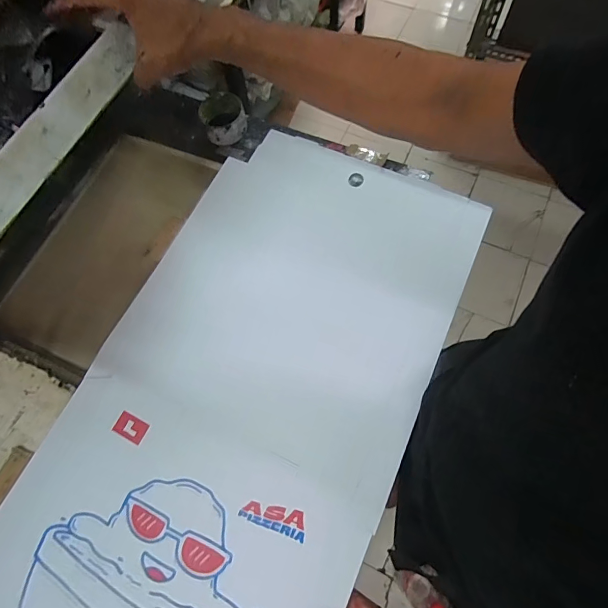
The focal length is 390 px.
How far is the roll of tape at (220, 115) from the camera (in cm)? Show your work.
Endpoints: (222, 91), (222, 146)
Physical size: about 10.2 cm
Size in pixels = 146 - 91 = 55 px
Depth = focal length * physical size / size in pixels = 390 * 10.2 / 55 = 72.3 cm
